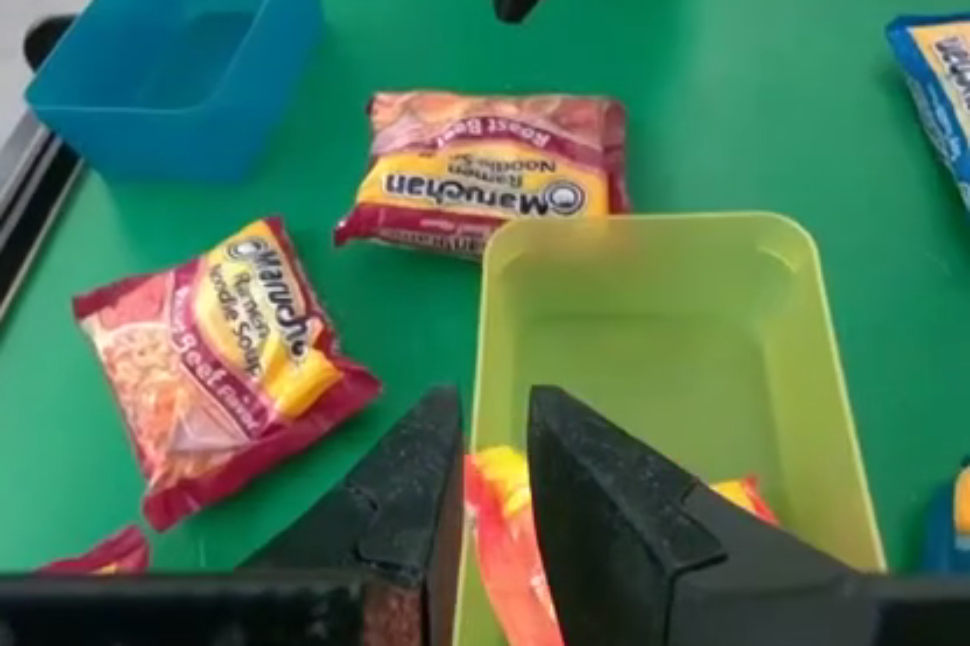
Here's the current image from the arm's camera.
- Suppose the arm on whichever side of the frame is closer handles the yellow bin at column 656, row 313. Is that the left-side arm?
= no
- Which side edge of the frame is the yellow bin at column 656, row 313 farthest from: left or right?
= left
